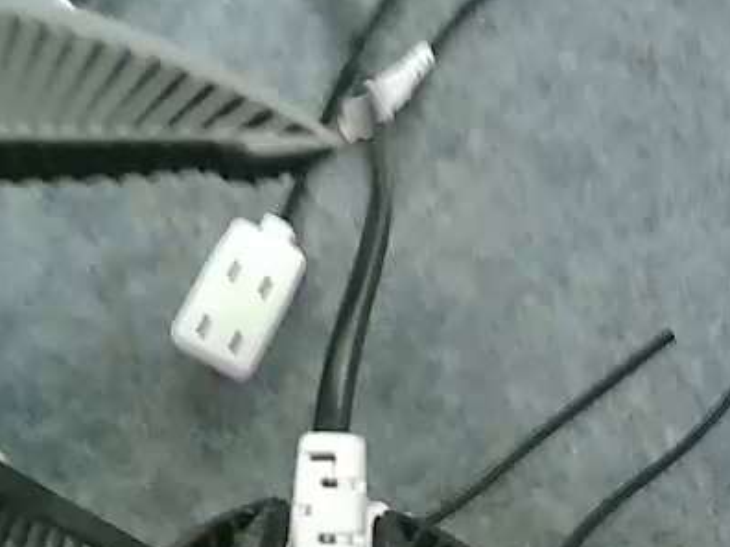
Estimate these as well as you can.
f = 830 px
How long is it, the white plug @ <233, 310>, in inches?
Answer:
2 in.
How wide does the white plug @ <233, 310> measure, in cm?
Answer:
Around 3 cm, I'd say.
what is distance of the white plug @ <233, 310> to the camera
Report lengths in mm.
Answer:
I'd estimate 285 mm.
